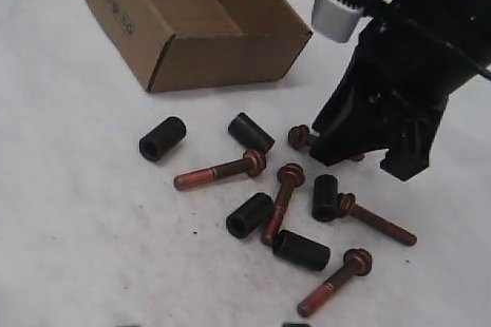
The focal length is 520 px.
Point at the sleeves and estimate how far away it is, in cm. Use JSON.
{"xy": [248, 213], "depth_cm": 32.5}
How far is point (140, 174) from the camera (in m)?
0.325
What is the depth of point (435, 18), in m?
0.272
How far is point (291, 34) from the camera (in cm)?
40.8
